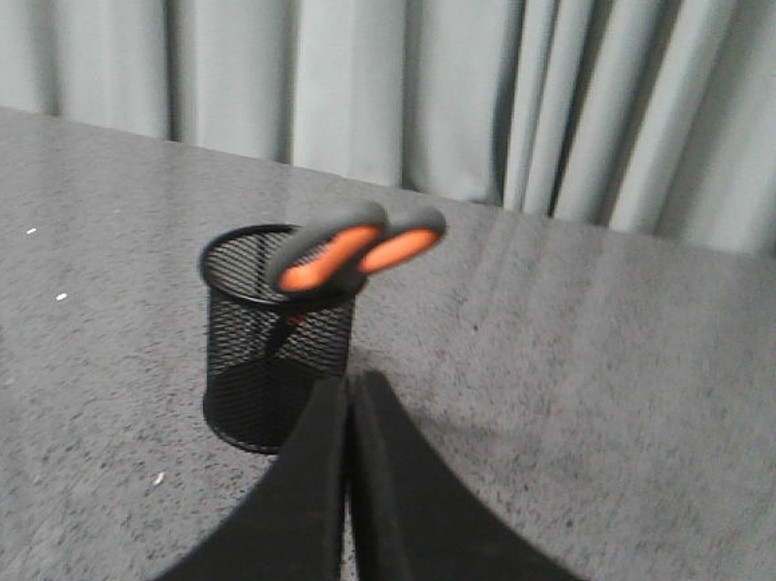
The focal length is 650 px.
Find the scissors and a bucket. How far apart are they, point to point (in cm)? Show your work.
Scissors: pixel (351, 250), depth ≈ 27.5 cm
Bucket: pixel (278, 337), depth ≈ 31.9 cm
Offset in the image plane ≈ 5.6 cm
Depth offset = 31.9 − 27.5 = 4.4 cm
Distance = √(offset in the image plane² + depth offset²) = √(5.6² + 4.4²) = 7.1 cm
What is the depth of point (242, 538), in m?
0.07
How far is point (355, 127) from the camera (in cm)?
70.9
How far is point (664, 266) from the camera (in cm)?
62.0
